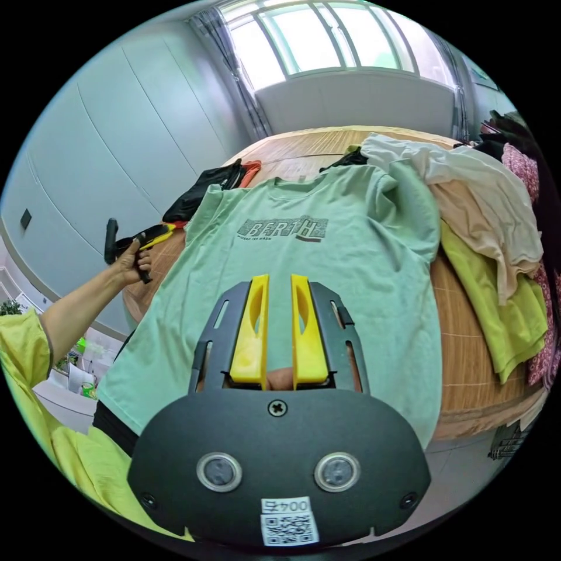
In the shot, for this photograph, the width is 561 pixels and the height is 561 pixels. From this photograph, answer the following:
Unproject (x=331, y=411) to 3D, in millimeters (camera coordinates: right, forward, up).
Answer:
(16, 43, -41)

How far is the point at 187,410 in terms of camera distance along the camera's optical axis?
4.1cm

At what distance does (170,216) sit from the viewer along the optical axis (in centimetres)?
44.2

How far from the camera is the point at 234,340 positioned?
0.072m

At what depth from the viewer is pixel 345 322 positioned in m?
0.079

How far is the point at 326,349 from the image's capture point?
6.8cm

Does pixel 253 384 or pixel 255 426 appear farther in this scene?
pixel 253 384

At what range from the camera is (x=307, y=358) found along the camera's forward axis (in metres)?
0.066

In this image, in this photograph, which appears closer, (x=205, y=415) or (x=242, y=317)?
(x=205, y=415)

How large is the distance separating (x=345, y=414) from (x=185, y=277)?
1.165 feet

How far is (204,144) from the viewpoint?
1153mm

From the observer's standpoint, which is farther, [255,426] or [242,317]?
[242,317]

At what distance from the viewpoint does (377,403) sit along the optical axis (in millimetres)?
42

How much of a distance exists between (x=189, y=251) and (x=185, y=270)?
54mm

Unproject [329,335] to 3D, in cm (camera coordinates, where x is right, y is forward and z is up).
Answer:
(2.3, 7.4, -2.4)

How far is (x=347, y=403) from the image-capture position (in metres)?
0.044

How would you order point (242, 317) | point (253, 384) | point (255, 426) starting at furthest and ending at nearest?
point (242, 317) > point (253, 384) > point (255, 426)

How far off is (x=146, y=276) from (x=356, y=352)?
0.447 m

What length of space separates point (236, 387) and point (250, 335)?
25 mm

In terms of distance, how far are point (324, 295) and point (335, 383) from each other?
2.01 inches

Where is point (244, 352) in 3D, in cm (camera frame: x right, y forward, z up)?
(-1.6, 6.8, -3.0)

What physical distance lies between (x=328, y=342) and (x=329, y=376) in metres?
0.016

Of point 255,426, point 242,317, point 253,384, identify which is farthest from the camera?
point 242,317
